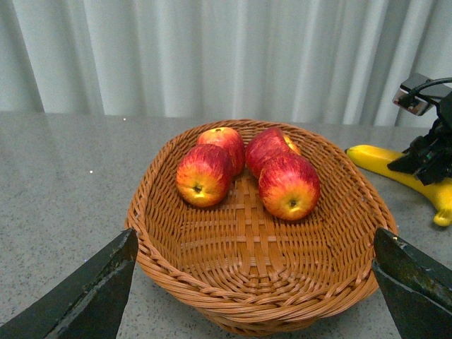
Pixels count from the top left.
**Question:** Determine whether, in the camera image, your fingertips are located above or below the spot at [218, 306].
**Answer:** above

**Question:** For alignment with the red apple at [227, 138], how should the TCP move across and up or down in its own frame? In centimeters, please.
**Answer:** left 0.7cm, down 7.2cm

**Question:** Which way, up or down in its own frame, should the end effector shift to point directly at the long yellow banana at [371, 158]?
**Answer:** down

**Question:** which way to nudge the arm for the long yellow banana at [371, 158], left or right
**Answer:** right

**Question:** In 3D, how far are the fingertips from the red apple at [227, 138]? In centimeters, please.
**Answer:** 26.9cm

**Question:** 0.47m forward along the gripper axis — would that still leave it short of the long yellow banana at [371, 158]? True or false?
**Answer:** false

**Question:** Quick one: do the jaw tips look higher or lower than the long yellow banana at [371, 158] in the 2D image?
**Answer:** lower

